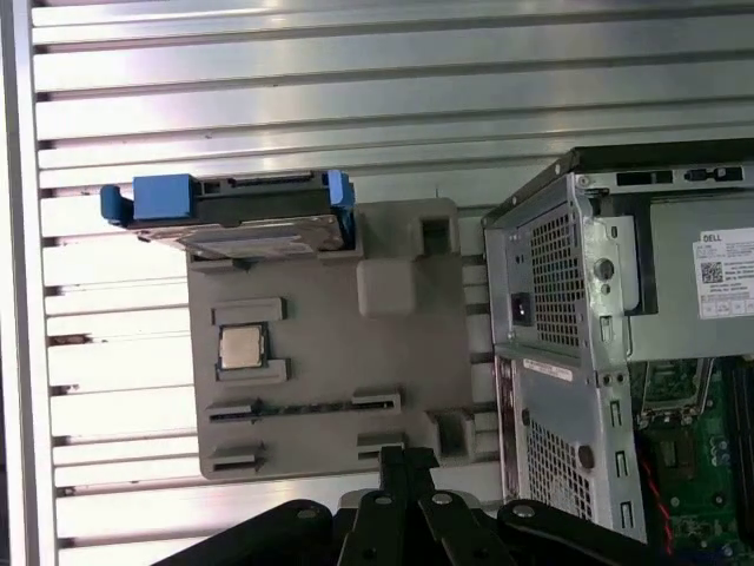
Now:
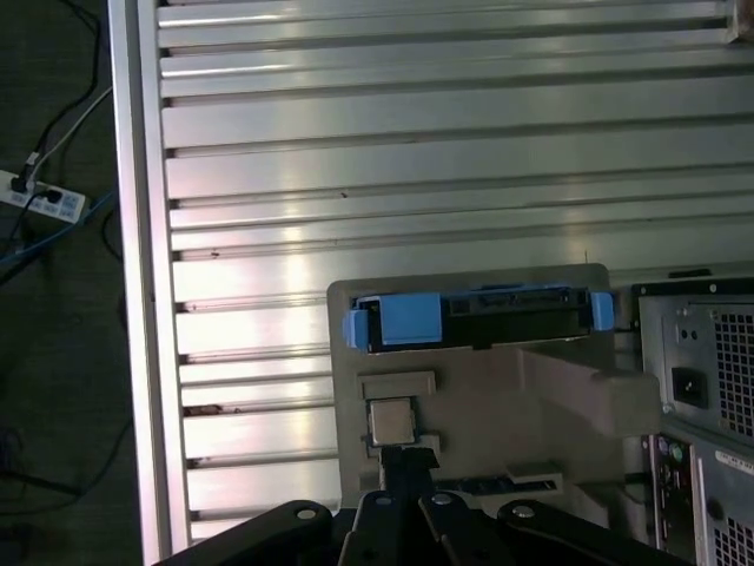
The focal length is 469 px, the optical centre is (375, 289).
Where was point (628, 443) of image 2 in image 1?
[478, 373]
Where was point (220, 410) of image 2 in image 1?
[87, 341]
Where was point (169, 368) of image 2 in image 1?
[35, 300]
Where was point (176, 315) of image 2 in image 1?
[43, 249]
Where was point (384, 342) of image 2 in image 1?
[135, 217]
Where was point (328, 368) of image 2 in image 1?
[187, 298]
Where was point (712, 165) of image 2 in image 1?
[560, 107]
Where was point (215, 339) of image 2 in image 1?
[81, 271]
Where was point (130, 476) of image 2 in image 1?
hidden
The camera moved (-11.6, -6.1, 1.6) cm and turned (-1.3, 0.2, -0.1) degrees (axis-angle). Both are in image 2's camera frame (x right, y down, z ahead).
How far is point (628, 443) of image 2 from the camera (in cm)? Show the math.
Match in image 1: (478, 373)
Lens distortion: small
Without the rotation = (478, 373) rotated by (1.3, -0.2, 0.1) degrees = (476, 362)
Disparity in x = 476 - 628 = -152 px
Pixels from centre = 476 - 375 = 101 px
Depth = (focal length * move right - pixels from centre * move ahead) / disparity = (469 * (-11.6) - 101 * 1.6) / (-152) = (-5440.4 - 161.6) / (-152) = -5602 / (-152) = 36.9 cm
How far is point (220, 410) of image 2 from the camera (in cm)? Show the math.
Match in image 1: (87, 341)
Lens distortion: small
Without the rotation = (87, 341) rotated by (1.3, -0.2, 0.1) degrees = (85, 330)
Disparity in x = 85 - 220 = -135 px
Pixels from centre = 85 - 375 = -290 px
Depth = (focal length * move right - pixels from centre * move ahead) / disparity = (469 * (-11.6) - (-290) * 1.6) / (-135) = (-5440.4 - (-464)) / (-135) = -4976.4 / (-135) = 36.9 cm
